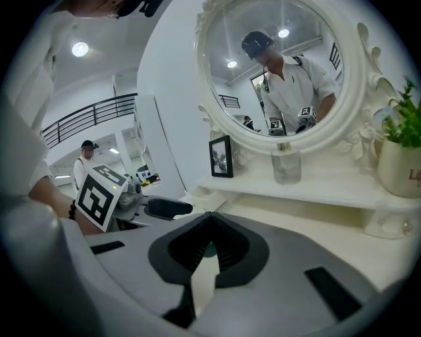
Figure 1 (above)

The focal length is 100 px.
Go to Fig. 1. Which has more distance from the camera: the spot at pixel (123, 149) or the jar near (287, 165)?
spot at pixel (123, 149)
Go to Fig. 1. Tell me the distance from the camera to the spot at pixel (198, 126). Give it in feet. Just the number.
1.8
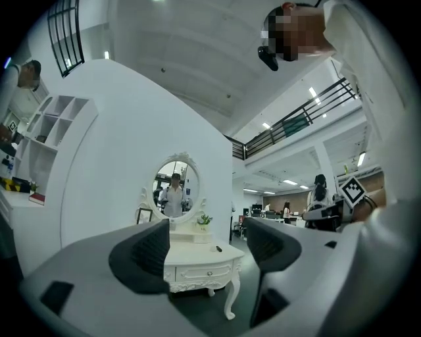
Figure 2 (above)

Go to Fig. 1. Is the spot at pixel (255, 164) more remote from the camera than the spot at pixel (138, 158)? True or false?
false
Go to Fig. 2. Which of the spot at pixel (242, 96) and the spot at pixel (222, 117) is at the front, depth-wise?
spot at pixel (242, 96)
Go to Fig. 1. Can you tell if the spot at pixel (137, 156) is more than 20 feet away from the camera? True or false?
false
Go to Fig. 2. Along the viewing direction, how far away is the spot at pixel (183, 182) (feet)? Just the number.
3.4
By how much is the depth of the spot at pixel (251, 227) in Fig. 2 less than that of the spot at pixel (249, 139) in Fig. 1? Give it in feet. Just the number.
0.7
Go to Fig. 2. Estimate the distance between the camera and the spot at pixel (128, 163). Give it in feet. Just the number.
2.7
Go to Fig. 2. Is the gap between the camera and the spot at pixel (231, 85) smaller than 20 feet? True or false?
true
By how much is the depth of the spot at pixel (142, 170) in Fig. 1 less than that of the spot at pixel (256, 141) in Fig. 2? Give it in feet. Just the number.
5.6
